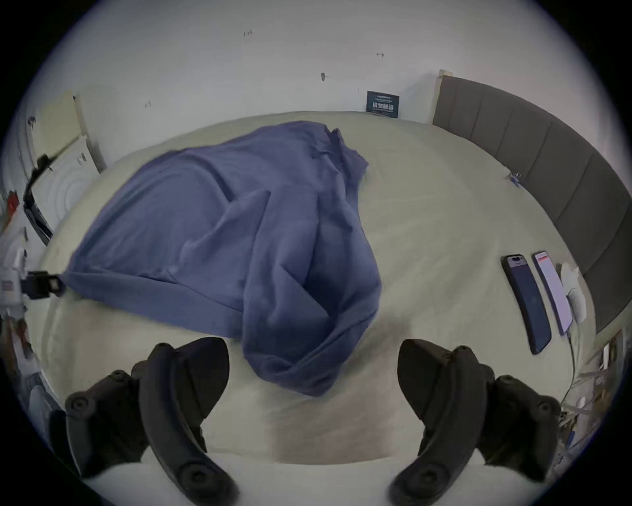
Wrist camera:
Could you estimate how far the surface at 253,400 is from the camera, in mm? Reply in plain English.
The distance from the camera to the surface at 253,400 is 110 mm.

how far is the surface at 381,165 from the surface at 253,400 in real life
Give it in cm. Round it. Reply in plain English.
As the crow flies, the surface at 253,400 to the surface at 381,165 is 37 cm.

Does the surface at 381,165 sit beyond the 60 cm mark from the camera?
nope

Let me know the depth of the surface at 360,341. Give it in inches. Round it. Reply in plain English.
The camera is separated from the surface at 360,341 by 5 in.

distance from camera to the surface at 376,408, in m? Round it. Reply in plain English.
Seen from the camera, the surface at 376,408 lies at a depth of 0.10 m.

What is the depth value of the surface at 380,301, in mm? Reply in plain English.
The surface at 380,301 is at a depth of 155 mm.

